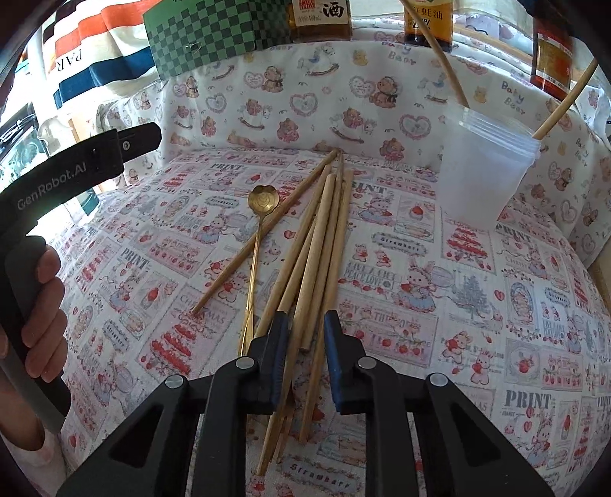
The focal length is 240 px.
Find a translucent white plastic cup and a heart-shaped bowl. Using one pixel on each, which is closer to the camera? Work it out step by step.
Translucent white plastic cup: at (485, 179), depth ≈ 14.0 cm
Heart-shaped bowl: at (262, 201), depth ≈ 19.5 cm
Compare the depths: 14.0 < 19.5
Answer: translucent white plastic cup
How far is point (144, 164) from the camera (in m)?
0.418
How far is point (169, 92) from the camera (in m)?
0.252
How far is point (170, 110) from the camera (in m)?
0.280
